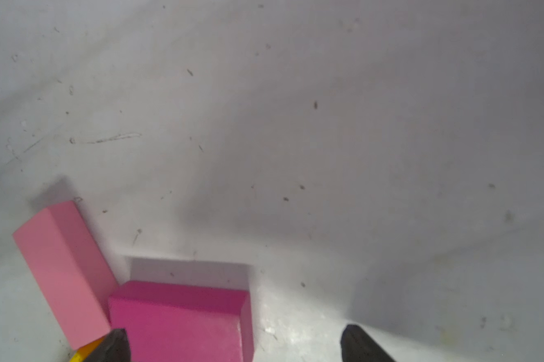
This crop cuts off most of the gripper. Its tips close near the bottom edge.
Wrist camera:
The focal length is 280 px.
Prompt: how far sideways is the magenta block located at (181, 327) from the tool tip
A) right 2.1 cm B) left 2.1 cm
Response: B)

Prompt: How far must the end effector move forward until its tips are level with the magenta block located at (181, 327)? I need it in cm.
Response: 1.2 cm

